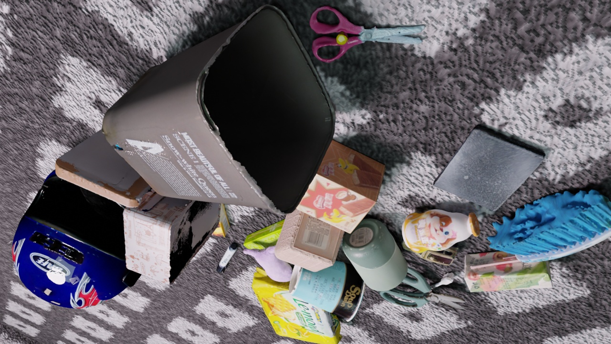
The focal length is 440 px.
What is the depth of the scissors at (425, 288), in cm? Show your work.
Opposite edges: (379, 291), (464, 301)
Actual size parallel to the image plane ~ 15.8 cm
Size in pixels = sqrt((464 - 379)**2 + (301 - 291)**2) = 86 px
Distance from the camera = focal length * actual size / size in pixels = 440 * 15.8 / 86 = 80.8 cm
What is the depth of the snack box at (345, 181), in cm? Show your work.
Opposite edges: (361, 153), (326, 223)
Actual size parallel to the image plane ~ 11.6 cm
Size in pixels = sqrt((361 - 326)**2 + (223 - 153)**2) = 78 px
Distance from the camera = focal length * actual size / size in pixels = 440 * 11.6 / 78 = 65.4 cm
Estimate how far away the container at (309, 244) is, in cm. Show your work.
Opposite edges: (280, 232), (337, 253)
Actual size parallel to the image plane ~ 10.0 cm
Size in pixels = sqrt((337 - 280)**2 + (253 - 232)**2) = 61 px
Distance from the camera = focal length * actual size / size in pixels = 440 * 10.0 / 61 = 72.1 cm
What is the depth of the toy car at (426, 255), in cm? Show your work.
Opposite edges: (403, 247), (457, 252)
Actual size parallel to the image plane ~ 9.1 cm
Size in pixels = sqrt((457 - 403)**2 + (252 - 247)**2) = 54 px
Distance from the camera = focal length * actual size / size in pixels = 440 * 9.1 / 54 = 74.1 cm
